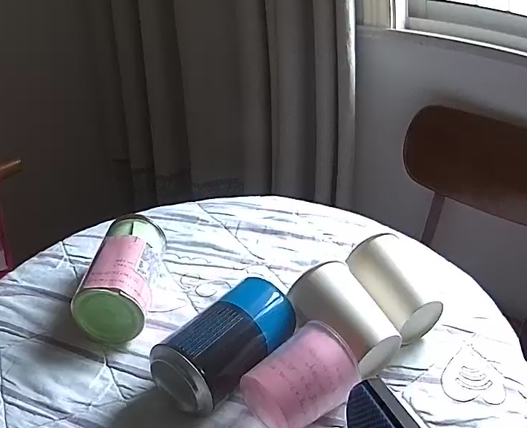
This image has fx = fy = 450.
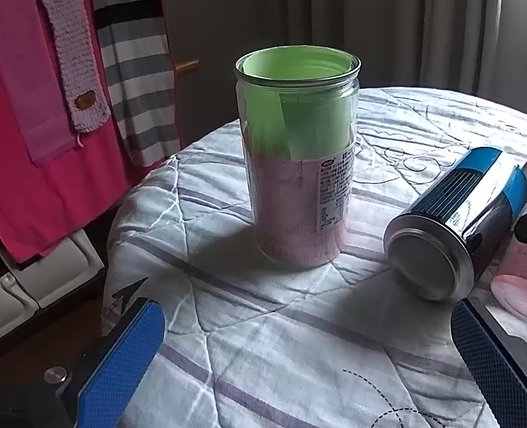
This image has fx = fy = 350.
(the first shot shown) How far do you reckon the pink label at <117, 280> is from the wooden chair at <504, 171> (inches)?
about 29.4 inches
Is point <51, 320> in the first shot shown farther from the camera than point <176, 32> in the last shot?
no
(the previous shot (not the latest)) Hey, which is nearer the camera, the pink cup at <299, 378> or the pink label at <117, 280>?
the pink cup
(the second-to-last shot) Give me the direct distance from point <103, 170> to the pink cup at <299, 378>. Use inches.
about 57.0 inches
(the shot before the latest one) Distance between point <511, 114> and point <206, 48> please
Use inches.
about 29.3 inches
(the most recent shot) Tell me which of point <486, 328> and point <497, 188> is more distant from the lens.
point <497, 188>
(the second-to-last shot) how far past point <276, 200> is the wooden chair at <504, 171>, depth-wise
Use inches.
about 6.3 inches
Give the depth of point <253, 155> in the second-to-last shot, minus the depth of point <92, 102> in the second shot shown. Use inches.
12.2 inches
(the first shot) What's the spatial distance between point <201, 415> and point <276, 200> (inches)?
about 14.3 inches
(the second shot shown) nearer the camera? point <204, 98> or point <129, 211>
point <129, 211>
